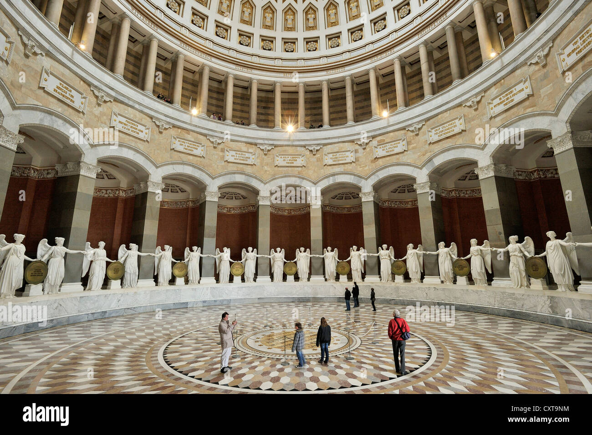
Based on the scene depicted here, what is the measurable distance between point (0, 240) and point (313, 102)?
17.5 metres

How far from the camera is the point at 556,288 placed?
950cm

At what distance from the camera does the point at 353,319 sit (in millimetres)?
8508

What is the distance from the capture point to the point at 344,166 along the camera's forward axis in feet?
52.0

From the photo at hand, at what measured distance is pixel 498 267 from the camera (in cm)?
1039

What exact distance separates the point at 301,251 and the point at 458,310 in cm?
815

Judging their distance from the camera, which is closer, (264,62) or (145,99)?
(145,99)

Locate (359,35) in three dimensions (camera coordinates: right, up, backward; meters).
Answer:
(4.08, 11.69, -17.81)

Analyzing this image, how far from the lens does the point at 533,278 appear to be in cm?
901

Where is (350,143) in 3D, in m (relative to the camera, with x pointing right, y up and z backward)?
(3.13, 4.25, -15.98)

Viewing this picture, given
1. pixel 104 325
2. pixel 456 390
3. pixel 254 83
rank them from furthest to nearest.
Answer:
pixel 254 83 → pixel 104 325 → pixel 456 390

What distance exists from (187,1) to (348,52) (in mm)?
9900

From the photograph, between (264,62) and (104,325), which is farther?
(264,62)

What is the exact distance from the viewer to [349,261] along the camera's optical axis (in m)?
17.0

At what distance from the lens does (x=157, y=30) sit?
14.6 metres

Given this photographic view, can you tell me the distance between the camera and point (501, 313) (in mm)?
8469

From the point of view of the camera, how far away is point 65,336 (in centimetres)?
647

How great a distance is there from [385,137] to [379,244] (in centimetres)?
578

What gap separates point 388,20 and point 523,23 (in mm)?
8090

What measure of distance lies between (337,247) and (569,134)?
11.9 m

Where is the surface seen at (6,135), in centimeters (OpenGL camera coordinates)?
(-830, 236, -795)

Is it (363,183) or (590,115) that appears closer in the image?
(590,115)

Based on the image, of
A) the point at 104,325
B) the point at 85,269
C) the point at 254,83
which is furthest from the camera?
the point at 254,83
